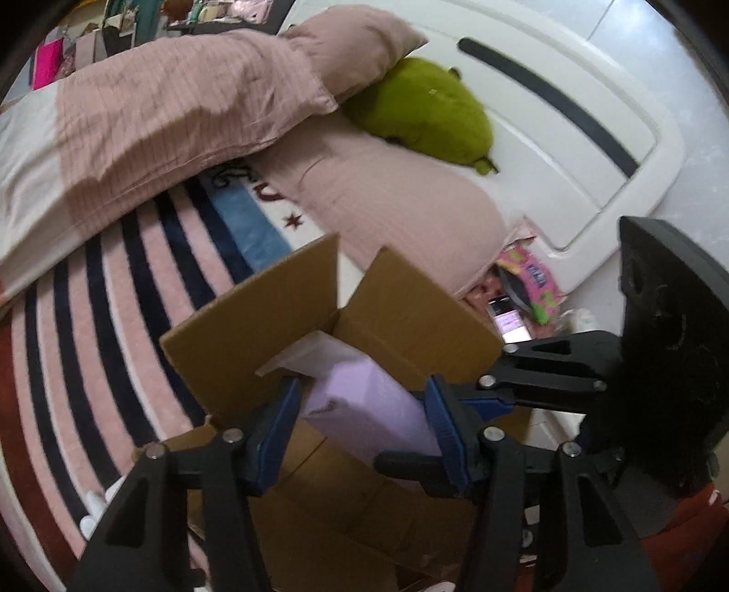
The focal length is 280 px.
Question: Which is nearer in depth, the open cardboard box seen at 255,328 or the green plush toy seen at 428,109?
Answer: open cardboard box

